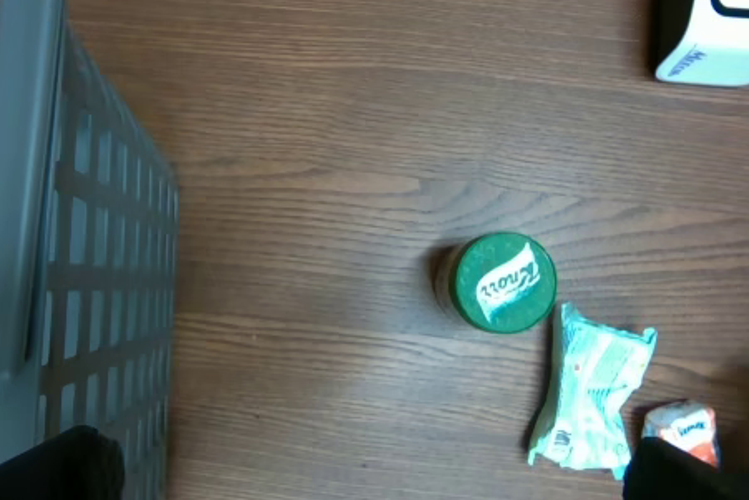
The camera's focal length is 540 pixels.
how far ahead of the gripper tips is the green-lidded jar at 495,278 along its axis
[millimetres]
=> approximately 228mm
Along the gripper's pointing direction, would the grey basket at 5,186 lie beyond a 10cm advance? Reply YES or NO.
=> NO
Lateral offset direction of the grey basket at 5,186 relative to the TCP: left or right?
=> left
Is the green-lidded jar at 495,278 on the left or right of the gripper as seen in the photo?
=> right
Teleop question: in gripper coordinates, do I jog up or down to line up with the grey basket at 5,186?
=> up
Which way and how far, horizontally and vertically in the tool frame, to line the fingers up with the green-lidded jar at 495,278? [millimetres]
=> 80mm to the right and 81mm down
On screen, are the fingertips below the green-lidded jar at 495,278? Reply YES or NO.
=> YES
